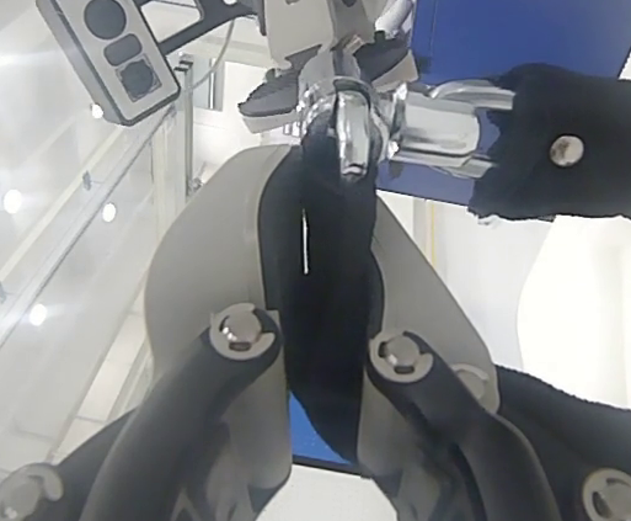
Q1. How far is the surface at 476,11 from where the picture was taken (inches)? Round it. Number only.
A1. 41

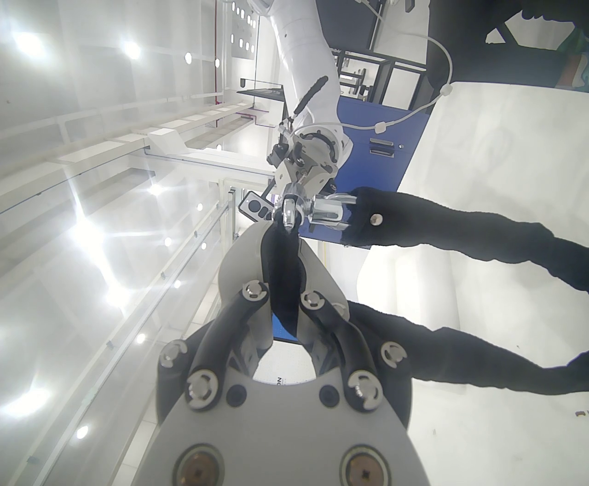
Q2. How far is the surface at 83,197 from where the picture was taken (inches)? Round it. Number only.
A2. 98

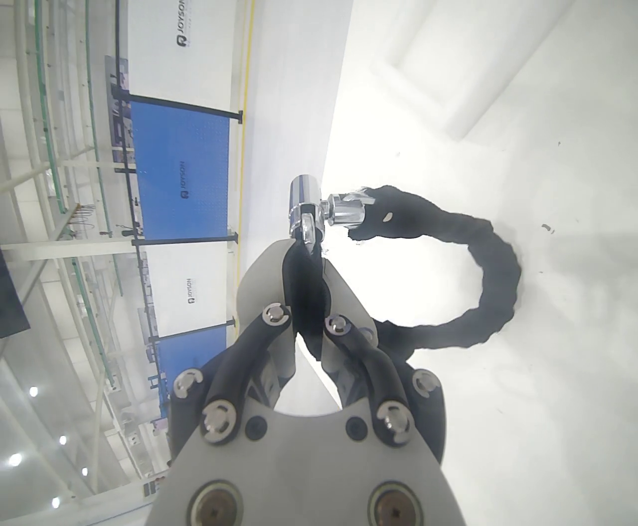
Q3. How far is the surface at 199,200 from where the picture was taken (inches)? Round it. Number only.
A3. 98

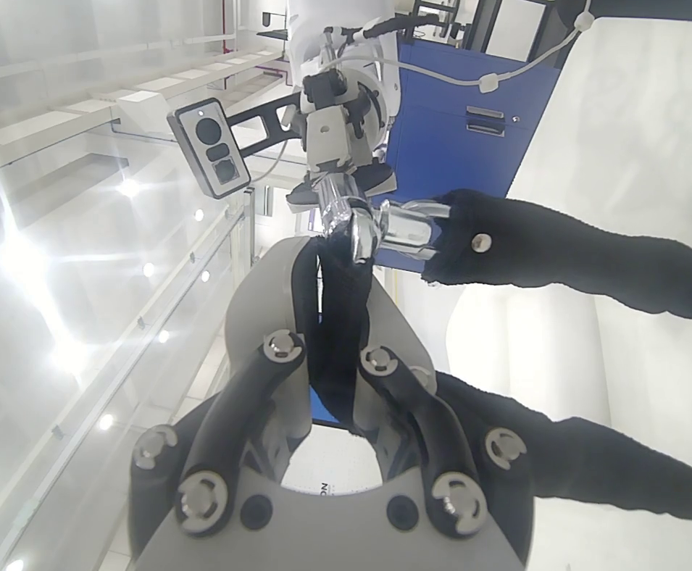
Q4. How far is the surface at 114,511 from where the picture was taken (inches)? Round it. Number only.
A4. 147

